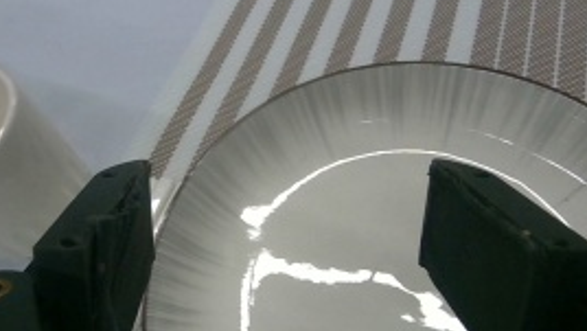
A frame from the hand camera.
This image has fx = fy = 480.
Could you estimate how far the surface at (47, 286) is from the camera (mm)? Format: JSON
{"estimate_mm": 65}
Could you estimate how far the surface at (380, 286) is from the camera (mm)? Format: JSON
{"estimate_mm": 188}
Could you estimate how far the surface at (542, 126) is from the camera (mm)? Format: JSON
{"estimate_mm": 192}
Could you estimate how far the surface at (252, 312) is from the camera (mm)? Format: JSON
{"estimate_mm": 186}
Could you estimate how far the surface at (447, 257) is from the camera (mm)? Format: JSON
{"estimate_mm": 96}
